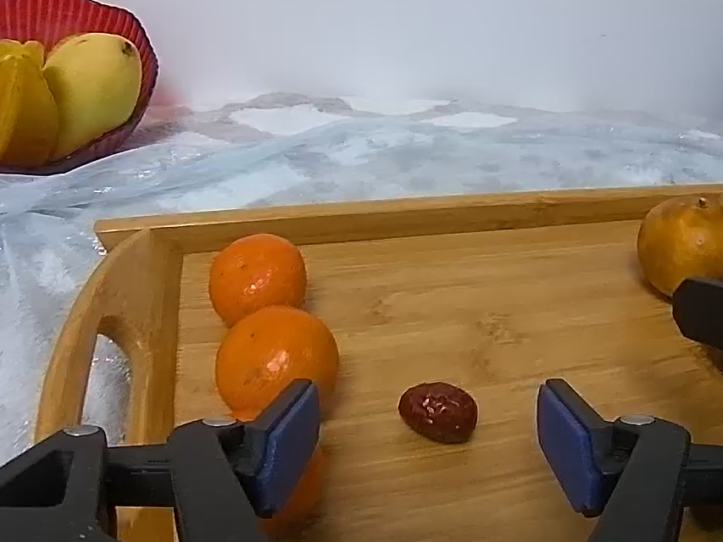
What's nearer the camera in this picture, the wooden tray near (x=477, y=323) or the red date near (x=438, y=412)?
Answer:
red date
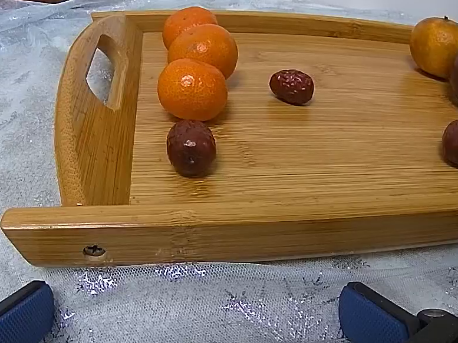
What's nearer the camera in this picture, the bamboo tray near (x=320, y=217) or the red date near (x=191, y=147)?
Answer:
bamboo tray
